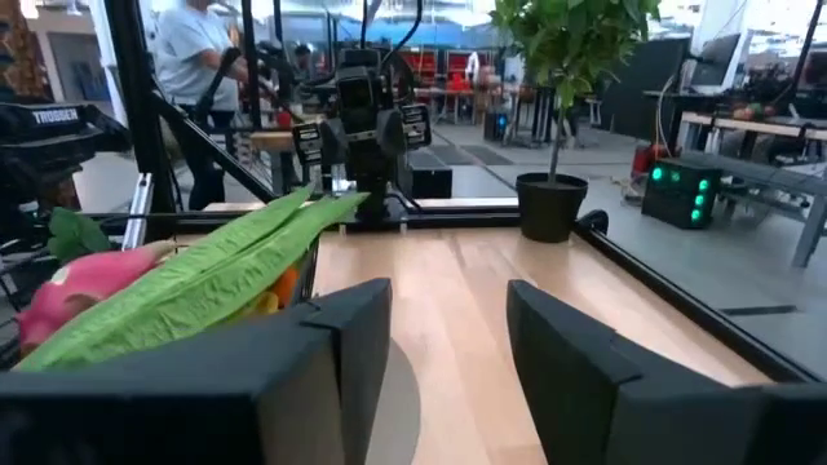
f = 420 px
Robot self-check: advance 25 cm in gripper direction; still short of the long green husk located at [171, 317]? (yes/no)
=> No.
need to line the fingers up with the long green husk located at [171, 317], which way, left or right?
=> left
